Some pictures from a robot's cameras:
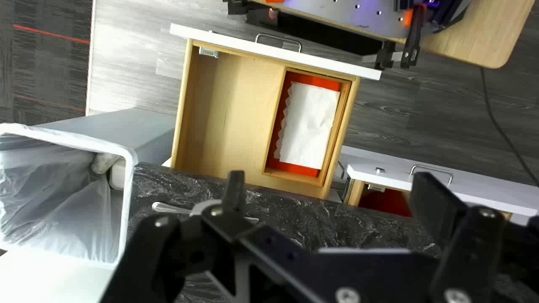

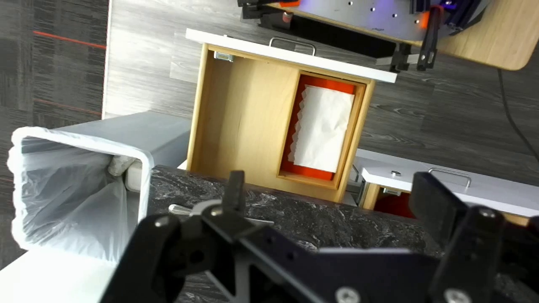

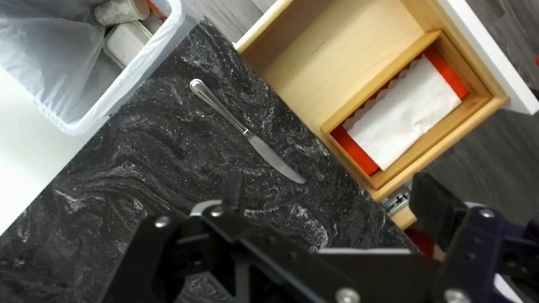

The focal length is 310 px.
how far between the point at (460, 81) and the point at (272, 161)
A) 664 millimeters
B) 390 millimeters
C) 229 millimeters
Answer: B
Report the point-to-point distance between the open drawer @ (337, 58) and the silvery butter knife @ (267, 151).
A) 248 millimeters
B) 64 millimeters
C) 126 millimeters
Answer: A
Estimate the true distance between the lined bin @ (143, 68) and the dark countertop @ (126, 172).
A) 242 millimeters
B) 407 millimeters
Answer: A
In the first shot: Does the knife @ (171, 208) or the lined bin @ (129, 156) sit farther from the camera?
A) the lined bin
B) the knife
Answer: A
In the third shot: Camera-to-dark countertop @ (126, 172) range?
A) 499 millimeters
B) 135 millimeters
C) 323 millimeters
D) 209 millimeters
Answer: A
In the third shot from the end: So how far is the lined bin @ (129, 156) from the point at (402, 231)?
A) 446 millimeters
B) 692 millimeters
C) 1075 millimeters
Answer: B
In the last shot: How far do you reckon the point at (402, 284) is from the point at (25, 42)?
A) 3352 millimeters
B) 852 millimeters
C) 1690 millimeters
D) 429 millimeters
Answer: B
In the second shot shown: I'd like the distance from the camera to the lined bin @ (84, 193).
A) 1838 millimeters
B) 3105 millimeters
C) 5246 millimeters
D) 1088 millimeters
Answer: D
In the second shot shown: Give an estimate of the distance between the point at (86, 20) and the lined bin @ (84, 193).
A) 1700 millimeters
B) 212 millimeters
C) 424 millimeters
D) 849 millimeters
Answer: D
